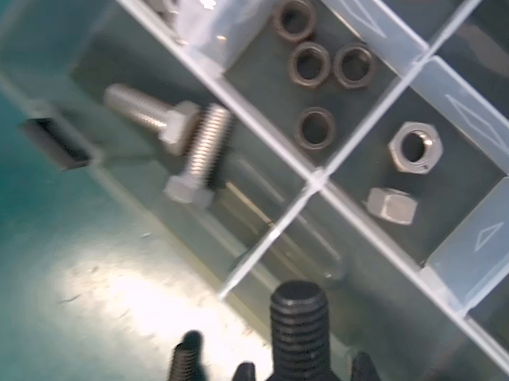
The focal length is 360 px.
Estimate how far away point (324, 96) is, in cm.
18.7
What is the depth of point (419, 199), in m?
0.19
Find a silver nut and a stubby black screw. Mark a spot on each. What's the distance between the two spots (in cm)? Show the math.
Silver nut: at (415, 148), depth ≈ 18.3 cm
Stubby black screw: at (301, 339), depth ≈ 8.0 cm
Offset across the image ≈ 8.1 cm
Depth offset = 18.3 - 8.0 = 10.3 cm
Distance = √(offset across the image² + depth offset²) = √(8.1² + 10.3²) = 13.1 cm
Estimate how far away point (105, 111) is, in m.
0.20
